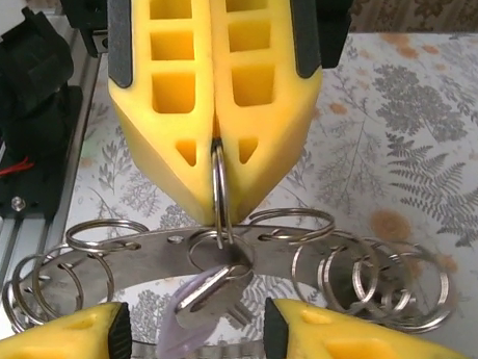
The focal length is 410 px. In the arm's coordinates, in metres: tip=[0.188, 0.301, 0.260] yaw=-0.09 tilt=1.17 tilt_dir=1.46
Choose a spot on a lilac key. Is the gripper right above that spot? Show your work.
Lilac key: at (201, 296)
Going straight down, the gripper lands: below the image
Gap right in the image ≈ 0.002 m
Gap up in the image ≈ 0.011 m
Image right, in the arm's axes = (cos(yaw), sin(yaw)) = (cos(-0.09), sin(-0.09)) = (0.996, -0.090)
Image up, in the arm's axes = (-sin(yaw), cos(yaw)) = (0.090, 0.996)
Move = gap right * image right + gap up * image up = 0.002 * (0.996, -0.090) + 0.011 * (0.090, 0.996) = (0.003, 0.011) m
Goal = tip + move = (0.188, 0.301) + (0.003, 0.011) = (0.191, 0.312) m
Length of the move = sqrt(0.003^2 + 0.011^2) = 0.011 m
Lined up (within 0.02 m)? 0.011 < 0.02, so yes
